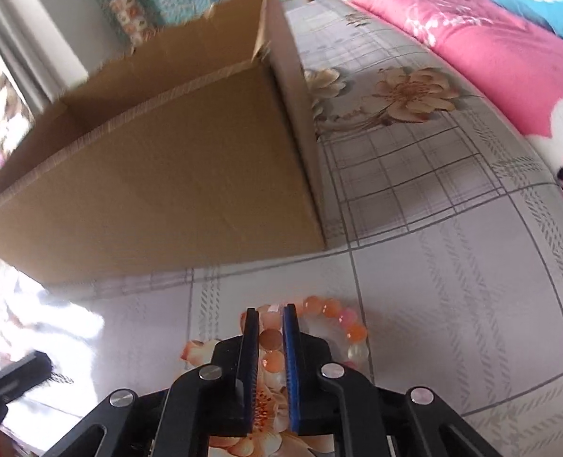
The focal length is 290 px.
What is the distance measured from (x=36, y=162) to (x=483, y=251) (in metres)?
0.404

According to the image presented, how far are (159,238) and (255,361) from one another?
0.290 feet

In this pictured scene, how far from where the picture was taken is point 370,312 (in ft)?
0.439

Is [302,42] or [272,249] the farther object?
[302,42]

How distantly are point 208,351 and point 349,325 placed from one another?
0.078 meters

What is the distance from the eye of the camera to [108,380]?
0.491ft

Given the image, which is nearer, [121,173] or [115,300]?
[121,173]

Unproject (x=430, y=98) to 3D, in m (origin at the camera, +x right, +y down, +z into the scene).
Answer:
(0.117, -0.103, 0.190)

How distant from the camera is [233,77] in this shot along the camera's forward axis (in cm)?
7.6

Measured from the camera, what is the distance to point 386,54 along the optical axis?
252 mm

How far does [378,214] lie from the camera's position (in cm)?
16.3

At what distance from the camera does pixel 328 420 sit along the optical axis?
0.067m

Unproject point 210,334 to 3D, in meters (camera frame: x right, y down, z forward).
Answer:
(-0.039, 0.059, 0.152)

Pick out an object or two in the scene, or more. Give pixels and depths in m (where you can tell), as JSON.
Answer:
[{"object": "pink floral blanket", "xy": [507, 75]}, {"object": "box", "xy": [176, 189], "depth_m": 0.114}]

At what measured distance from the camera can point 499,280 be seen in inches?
4.25

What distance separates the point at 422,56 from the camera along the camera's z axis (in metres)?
0.228

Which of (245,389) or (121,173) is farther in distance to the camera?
(121,173)

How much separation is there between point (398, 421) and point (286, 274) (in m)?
0.107
